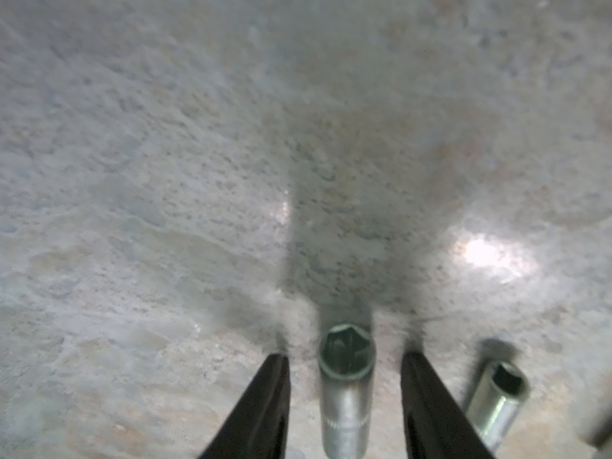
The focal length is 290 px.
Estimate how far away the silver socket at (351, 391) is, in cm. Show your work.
True size ≈ 1.5 cm
Edge pixels: (321, 390), (371, 393)
Size in pixels = √((371 - 321)² + (393 - 390)²) = 50 px
Distance from the camera = focal length × true size / size in pixels = 290 × 1.5 / 50 = 8.7 cm
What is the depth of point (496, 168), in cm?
6.2
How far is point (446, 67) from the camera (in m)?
0.05
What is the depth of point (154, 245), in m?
0.08
